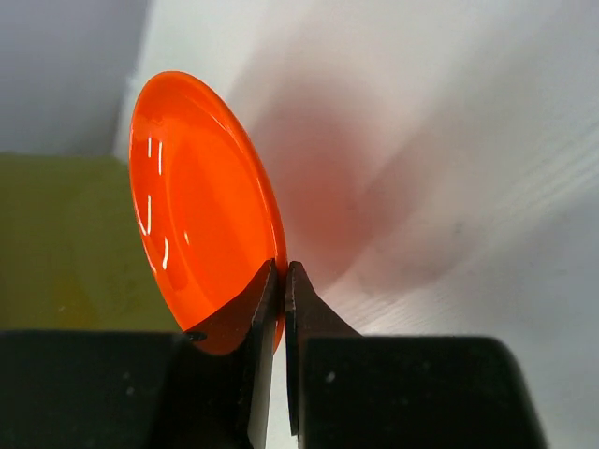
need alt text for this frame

A black gripper holds an orange plate-like disc above a pale surface, with an olive-green object at the left.

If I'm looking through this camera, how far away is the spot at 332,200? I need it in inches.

About 8.5in

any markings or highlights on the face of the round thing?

Yes, a few short, thin white streaks that look like light reflections.

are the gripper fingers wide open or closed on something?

closed on something

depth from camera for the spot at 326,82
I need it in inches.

About 8.2in

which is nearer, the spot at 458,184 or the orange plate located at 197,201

The spot at 458,184

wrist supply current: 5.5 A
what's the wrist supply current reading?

5.5 A

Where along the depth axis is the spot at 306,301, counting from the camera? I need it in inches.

About 3.9in

